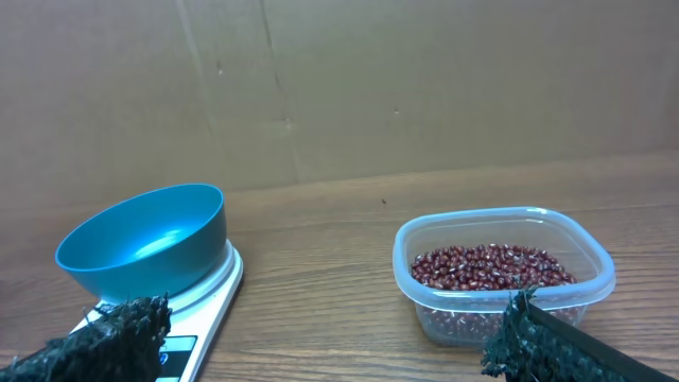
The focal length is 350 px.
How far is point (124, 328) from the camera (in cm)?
7.5
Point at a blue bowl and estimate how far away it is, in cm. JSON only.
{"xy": [121, 242], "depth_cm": 41.2}
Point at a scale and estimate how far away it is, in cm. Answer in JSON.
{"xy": [202, 304], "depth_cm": 35.2}
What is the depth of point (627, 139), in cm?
55.6
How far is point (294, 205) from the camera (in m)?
0.579
